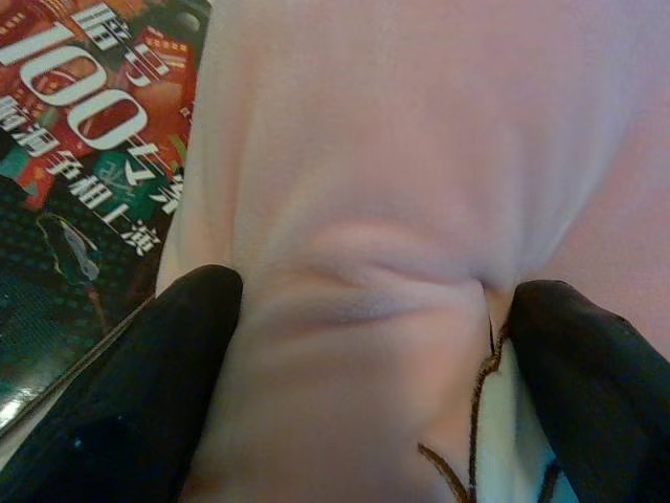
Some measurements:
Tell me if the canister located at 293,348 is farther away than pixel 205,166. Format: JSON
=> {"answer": null}
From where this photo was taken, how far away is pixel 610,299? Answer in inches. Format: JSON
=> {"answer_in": 4}
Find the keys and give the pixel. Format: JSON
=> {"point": null}
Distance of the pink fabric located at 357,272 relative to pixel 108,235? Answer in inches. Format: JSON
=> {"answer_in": 4}
